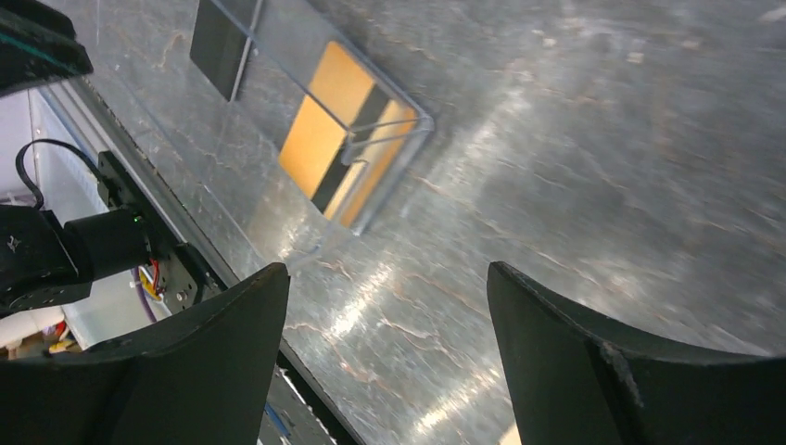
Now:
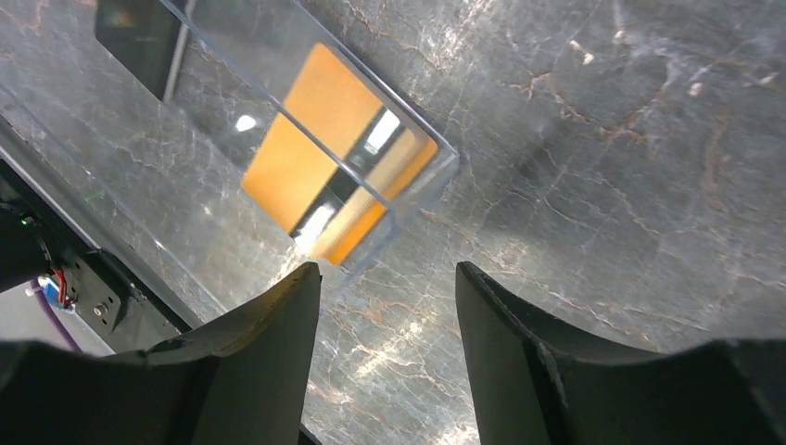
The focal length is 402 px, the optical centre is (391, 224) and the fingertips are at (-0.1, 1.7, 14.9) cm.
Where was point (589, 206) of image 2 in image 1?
[564, 168]
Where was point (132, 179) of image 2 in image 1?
[214, 179]
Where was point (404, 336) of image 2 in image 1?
[420, 307]
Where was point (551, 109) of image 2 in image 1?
[525, 87]
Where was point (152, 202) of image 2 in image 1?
[227, 198]
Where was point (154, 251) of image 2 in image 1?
[225, 241]
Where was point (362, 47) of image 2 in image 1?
[382, 53]
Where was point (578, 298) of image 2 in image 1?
[563, 256]
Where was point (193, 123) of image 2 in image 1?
[260, 128]
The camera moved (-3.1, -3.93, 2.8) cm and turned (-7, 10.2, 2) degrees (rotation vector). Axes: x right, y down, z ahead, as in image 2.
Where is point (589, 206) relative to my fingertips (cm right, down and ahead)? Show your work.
In image 1: (564, 168)
Lens distortion: small
With the camera's turn undone = (564, 168) rotated by (7, -10.2, -2) degrees = (485, 117)
Parallax in x = 485 - 589 = -104 px
Pixels from centre = 485 - 391 = 94 px
Depth = (focal length · move right - pixels from centre · move ahead) / parallax = (402 · (-3.1) - 94 · 2.8) / (-104) = (-1246.2 - 263.2) / (-104) = -1509.4 / (-104) = 14.5 cm
Right of the camera = (x - centre x) · depth / focal length = (589 - 391) · 14.5 / 402 = 7.1 cm
Down from the camera = (y - centre y) · depth / focal length = (206 - 224) · 14.5 / 402 = -0.6 cm
From the fingertips = (right, down, depth) - fingertips = (7.1, -0.6, 14.5) - (-0.1, 1.7, 14.9) = (7.2, -2.3, -0.4) cm
Would the fingertips close on that exact spot? no
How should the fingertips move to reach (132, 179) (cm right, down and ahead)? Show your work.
In image 1: (214, 179)
Lens distortion: small
With the camera's turn undone = (214, 179) rotated by (7, -10.2, -2) degrees = (112, 129)
Parallax in y = 129 - 179 = -50 px
Pixels from centre = 129 - 224 = -95 px
Depth = (focal length · move down - pixels from centre · move ahead) / parallax = (402 · (-3.93) - (-95) · 2.8) / (-50) = (-1579.86 - (-266)) / (-50) = -1313.86 / (-50) = 26.3 cm
Right of the camera ≈ -17.2 cm
Down from the camera ≈ -3.0 cm
From the fingertips = (right, down, depth) - fingertips = (-17.2, -3.0, 26.3) - (-0.1, 1.7, 14.9) = (-17.1, -4.7, 11.4) cm
Would the fingertips close on that exact spot? no
